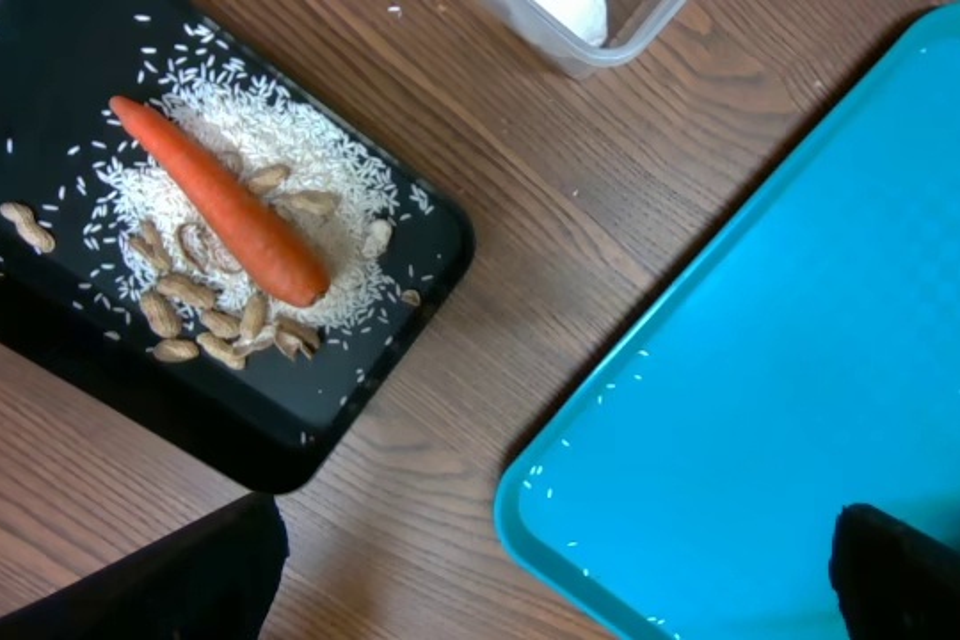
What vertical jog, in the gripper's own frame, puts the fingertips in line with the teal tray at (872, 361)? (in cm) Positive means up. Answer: -10.5
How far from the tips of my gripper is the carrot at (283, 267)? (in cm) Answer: 23.5
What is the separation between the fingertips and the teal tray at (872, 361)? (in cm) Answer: 32.1
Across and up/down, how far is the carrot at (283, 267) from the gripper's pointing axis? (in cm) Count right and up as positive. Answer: [-13.4, -2.7]
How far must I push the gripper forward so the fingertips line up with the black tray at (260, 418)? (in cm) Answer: 19.9
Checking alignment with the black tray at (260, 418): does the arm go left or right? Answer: left
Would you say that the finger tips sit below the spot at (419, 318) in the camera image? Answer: yes
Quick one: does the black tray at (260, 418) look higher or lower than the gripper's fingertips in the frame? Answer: higher
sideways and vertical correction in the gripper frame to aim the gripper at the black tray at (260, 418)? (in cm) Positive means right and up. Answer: [-17.2, -12.2]
